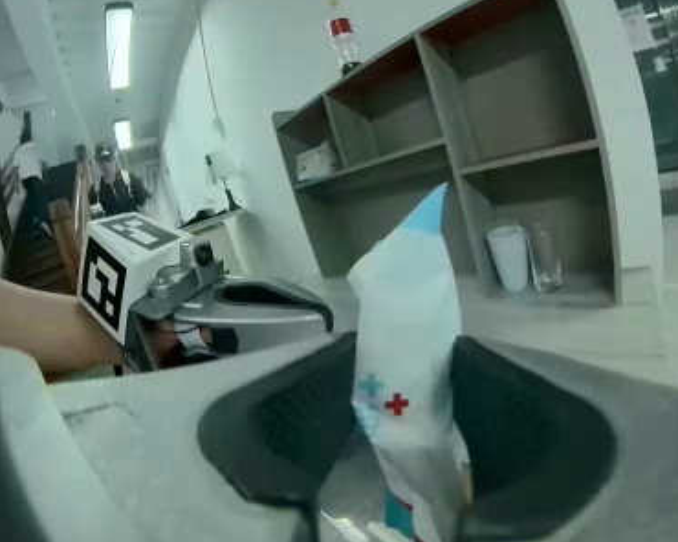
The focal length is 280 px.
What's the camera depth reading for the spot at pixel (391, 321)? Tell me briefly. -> Depth: 10.0 centimeters.
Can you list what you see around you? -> I see a white packet with a red cross, a shelf unit, a white cup, a clear glass, another gripper with a black-and-white marker box, a lamp, and people in the background.
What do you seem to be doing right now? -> Gripping and moving a soft packet
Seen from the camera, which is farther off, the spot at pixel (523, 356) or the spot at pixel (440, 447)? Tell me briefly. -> Looks like the spot at pixel (440, 447).
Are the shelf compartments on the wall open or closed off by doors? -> The shelf compartments are open, with no doors on them.
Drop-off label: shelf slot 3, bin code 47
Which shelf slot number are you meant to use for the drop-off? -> The drop-off is meant for shelf slot 3.
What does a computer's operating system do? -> It manages the computer's hardware and lets other programs run on it.
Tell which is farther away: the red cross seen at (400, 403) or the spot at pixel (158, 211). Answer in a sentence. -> The spot at pixel (158, 211) is further away.
